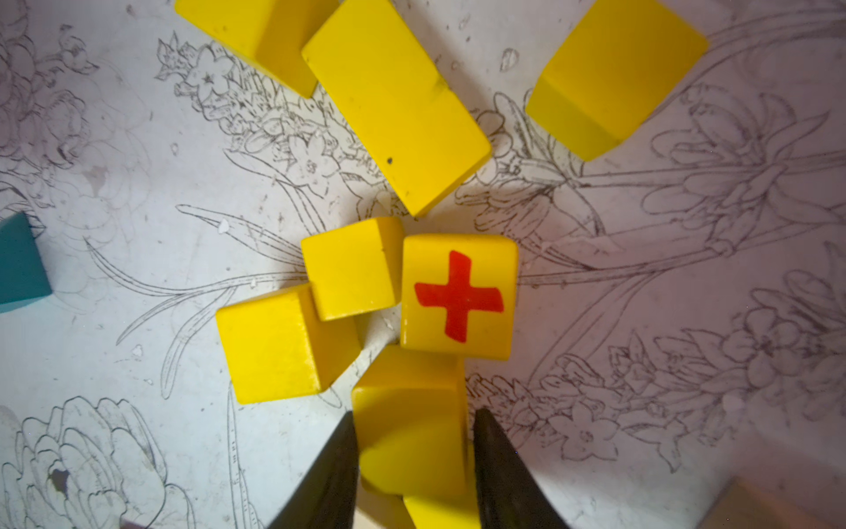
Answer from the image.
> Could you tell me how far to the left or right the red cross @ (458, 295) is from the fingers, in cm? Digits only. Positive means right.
+1.1
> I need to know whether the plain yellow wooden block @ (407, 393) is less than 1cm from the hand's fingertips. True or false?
False.
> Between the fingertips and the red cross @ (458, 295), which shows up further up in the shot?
The red cross @ (458, 295).
